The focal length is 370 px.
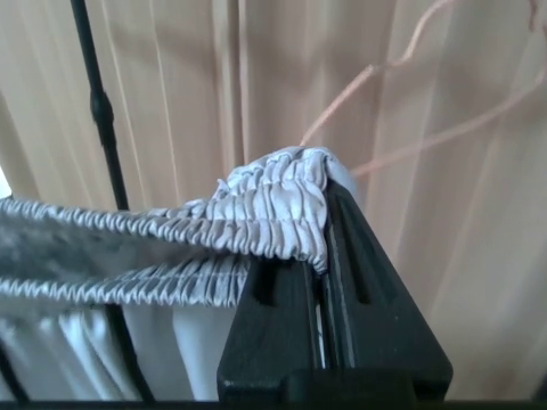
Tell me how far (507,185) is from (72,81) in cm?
99.6

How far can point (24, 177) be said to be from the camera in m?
1.274

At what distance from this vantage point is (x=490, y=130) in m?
0.584

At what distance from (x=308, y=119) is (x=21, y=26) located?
30.38 inches

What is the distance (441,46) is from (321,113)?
0.226m

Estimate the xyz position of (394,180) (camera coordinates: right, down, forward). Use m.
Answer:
(0.234, -0.047, 0.704)

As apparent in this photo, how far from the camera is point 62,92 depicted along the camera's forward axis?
38.29 inches

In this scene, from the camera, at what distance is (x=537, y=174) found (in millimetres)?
587

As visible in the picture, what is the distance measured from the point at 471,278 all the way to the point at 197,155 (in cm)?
65.0

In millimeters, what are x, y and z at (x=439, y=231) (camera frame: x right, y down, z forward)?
(325, 52, 712)

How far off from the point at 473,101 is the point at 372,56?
0.176m

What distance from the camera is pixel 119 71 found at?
2.790ft

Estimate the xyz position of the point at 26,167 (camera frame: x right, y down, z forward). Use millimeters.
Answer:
(-815, -123, 1241)

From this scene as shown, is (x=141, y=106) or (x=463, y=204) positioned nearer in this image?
(x=463, y=204)

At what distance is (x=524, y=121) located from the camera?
0.558 metres

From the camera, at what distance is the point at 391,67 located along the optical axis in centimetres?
60.0

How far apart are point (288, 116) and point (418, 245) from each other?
37.0cm

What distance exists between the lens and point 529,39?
503 mm

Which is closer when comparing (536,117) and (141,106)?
(536,117)

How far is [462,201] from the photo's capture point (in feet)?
2.172

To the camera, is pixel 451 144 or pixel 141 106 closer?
pixel 451 144
